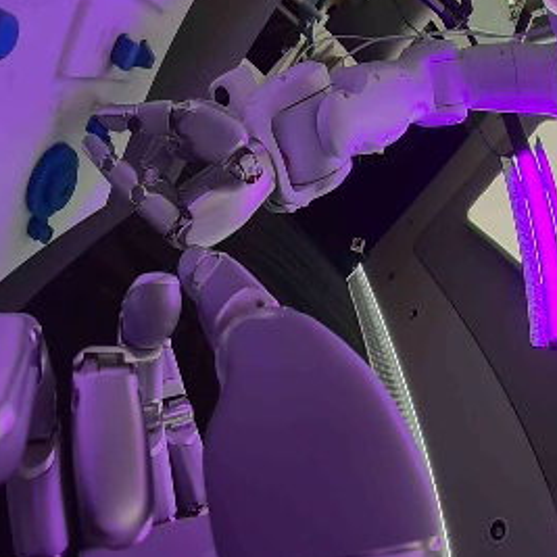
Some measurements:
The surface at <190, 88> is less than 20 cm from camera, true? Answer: No
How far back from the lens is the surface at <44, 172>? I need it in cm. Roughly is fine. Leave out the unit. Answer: 18
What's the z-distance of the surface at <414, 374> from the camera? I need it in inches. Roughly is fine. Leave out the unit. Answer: 79
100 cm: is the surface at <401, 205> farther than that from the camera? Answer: Yes
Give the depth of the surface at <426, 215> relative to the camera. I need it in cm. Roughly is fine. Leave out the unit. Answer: 286
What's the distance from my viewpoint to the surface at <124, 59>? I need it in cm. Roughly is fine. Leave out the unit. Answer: 19
